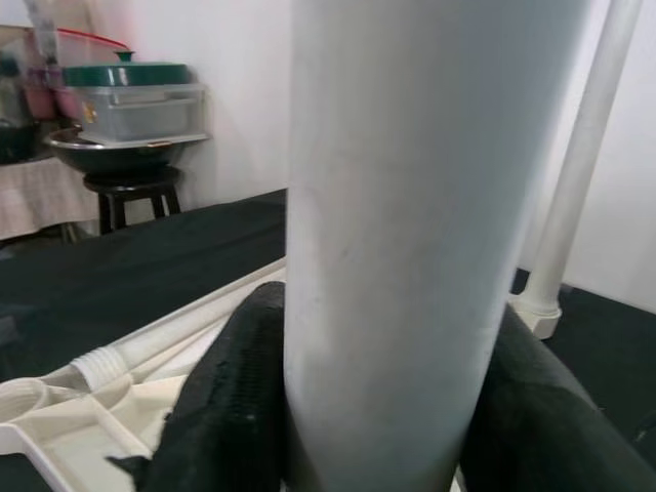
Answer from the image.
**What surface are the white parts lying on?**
A black covered surface

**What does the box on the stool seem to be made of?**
It seems to be made of translucent plastic.

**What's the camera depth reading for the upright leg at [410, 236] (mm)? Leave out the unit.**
59

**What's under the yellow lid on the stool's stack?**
The lid there is green, not yellow, and it sits on a clear container.

